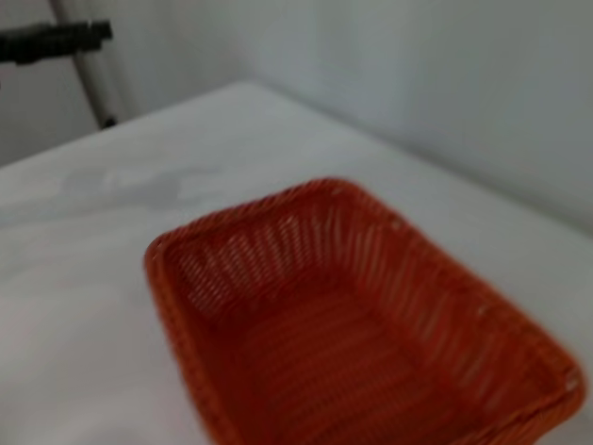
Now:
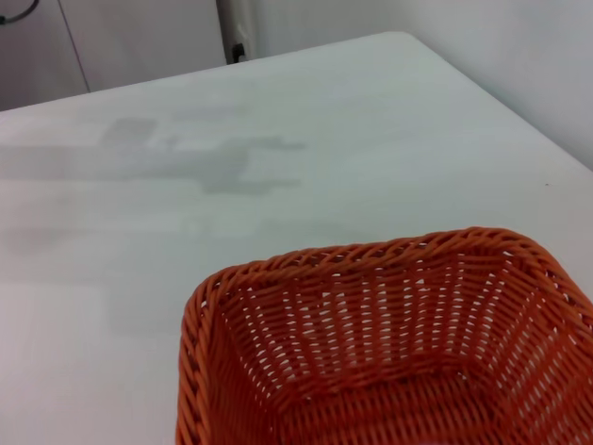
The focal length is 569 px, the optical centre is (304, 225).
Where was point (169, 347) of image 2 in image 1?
[130, 316]
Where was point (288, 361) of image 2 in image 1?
[217, 290]
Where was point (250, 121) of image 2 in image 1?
[146, 161]
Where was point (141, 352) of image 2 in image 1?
[111, 324]
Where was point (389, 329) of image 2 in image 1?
[278, 255]
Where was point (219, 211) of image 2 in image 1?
[140, 226]
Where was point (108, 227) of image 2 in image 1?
[55, 257]
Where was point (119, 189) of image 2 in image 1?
[54, 231]
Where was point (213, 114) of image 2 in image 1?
[114, 163]
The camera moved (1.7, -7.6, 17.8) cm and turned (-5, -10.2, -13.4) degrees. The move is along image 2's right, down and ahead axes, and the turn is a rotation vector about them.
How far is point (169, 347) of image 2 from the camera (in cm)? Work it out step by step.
Same point in image 1: (130, 316)
Lens distortion: small
Without the rotation = (130, 316) rotated by (5, 10.2, 13.4) degrees = (226, 234)
Disparity in y = 234 − 347 = -113 px
Pixels from centre = 234 − 225 = 9 px
Depth = (focal length × move down − pixels from centre × move ahead) ÷ disparity = (569 × (-7.6) − 9 × 17.8) ÷ (-113) = (-4324.4 − 160.2) ÷ (-113) = -4484.6 ÷ (-113) = 39.7 cm
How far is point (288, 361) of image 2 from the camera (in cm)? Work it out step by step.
Same point in image 1: (217, 290)
Lens distortion: small
Without the rotation = (217, 290) rotated by (5, 10.2, 13.4) degrees = (312, 230)
Disparity in y = 230 − 361 = -131 px
Pixels from centre = 230 − 225 = 5 px
Depth = (focal length × move down − pixels from centre × move ahead) ÷ disparity = (569 × (-7.6) − 5 × 17.8) ÷ (-131) = (-4324.4 − 89) ÷ (-131) = -4413.4 ÷ (-131) = 33.7 cm
